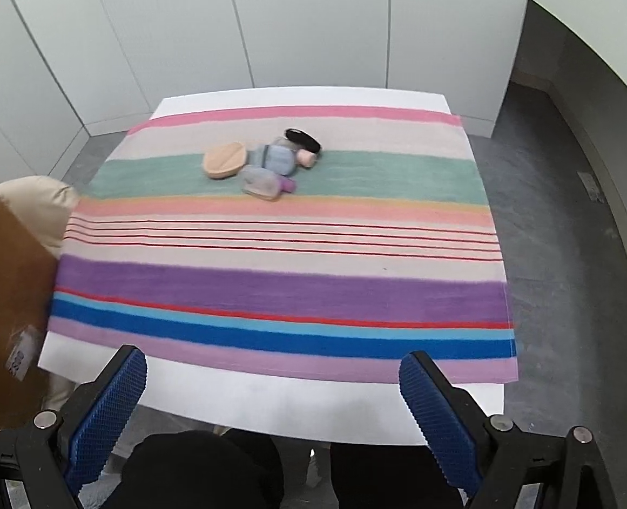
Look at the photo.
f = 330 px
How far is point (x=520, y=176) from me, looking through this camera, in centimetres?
About 102.0 centimetres from the camera.
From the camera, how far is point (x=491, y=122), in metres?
Depth: 1.066 metres.
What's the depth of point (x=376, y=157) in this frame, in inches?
17.5 inches.
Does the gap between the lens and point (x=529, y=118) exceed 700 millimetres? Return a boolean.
true
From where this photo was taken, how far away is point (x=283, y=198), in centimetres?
Looks like 41.5 centimetres.
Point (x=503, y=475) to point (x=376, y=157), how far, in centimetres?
~43.4 centimetres
